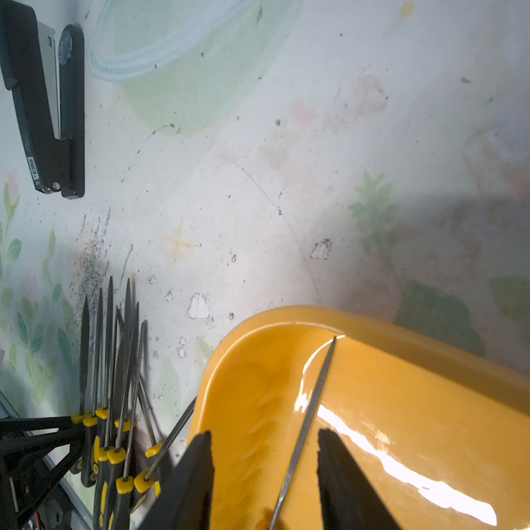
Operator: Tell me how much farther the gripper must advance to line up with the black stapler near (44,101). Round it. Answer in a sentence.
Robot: The forward offset of the black stapler near (44,101) from the gripper's fingertips along the gripper's pointing direction is 9 in.
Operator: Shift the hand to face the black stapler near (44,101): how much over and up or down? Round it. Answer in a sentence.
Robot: The horizontal and vertical correction to target the black stapler near (44,101) is 8 in to the left and 4 in up.
